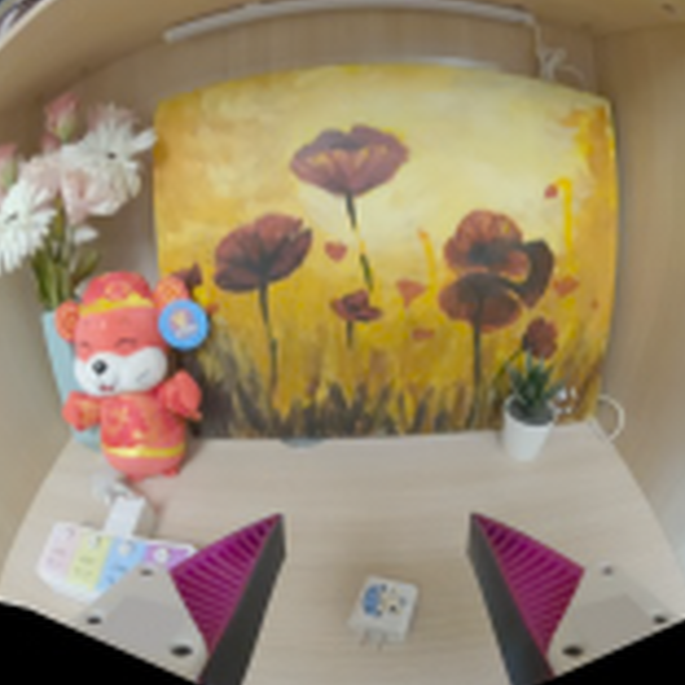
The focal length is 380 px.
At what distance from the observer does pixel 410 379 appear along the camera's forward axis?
0.400m

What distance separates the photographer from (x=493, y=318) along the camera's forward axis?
1.223 feet

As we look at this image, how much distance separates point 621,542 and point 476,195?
14.44 inches

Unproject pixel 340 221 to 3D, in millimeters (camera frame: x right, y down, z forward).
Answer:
(-3, -115, 354)

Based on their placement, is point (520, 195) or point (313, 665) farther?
point (520, 195)

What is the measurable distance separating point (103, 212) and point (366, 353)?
0.311 meters

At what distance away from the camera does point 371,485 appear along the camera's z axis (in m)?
0.369

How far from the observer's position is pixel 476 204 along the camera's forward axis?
0.337 m

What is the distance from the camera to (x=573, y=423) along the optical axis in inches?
16.17

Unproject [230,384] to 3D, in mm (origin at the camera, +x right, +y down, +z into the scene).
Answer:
(-124, 44, 411)

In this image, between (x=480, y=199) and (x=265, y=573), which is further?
(x=480, y=199)

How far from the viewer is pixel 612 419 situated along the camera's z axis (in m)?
0.372

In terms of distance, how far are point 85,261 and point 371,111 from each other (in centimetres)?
34.4

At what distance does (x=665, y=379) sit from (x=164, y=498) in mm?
541

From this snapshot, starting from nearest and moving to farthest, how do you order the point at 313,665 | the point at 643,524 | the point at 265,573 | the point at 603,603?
the point at 603,603
the point at 265,573
the point at 313,665
the point at 643,524

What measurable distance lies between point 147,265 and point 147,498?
0.902 feet

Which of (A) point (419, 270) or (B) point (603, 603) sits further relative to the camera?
(A) point (419, 270)

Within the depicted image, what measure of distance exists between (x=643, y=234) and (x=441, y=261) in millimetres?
227

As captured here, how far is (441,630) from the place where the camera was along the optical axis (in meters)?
0.225

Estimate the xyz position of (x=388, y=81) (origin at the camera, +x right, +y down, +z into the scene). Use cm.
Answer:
(3.9, -25.3, 30.4)

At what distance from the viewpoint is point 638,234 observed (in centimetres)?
30.4

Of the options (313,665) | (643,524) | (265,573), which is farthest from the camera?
(643,524)

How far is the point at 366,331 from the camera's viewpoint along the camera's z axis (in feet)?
1.266
